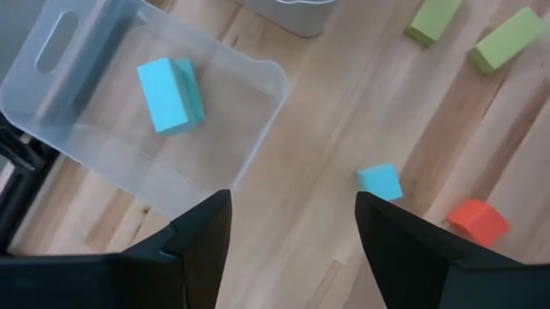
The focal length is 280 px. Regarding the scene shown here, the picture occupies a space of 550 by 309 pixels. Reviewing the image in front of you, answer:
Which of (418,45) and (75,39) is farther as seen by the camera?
(418,45)

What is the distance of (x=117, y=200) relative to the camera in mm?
287

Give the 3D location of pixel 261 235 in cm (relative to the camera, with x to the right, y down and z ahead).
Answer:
(-1.5, 7.8, 27.7)

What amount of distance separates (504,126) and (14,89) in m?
0.430

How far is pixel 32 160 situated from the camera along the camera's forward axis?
268mm

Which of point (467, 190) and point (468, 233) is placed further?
point (467, 190)

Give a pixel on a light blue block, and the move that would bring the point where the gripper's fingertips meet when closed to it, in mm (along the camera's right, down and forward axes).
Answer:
(169, 93), offset (-100, -73, 124)

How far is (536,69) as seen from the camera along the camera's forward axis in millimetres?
267

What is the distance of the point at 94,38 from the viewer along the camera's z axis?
25.9 centimetres

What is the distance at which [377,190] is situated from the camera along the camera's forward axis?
24.7 cm

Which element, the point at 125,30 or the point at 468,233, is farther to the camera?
the point at 125,30

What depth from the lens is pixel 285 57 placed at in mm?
277

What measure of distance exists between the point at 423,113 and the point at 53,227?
1.300 ft

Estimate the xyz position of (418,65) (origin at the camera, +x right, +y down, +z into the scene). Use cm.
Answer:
(13.9, -9.0, 27.1)

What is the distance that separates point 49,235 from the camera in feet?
0.953

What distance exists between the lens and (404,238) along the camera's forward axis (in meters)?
0.074

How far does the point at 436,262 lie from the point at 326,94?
0.230m

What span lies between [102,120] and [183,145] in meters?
0.089
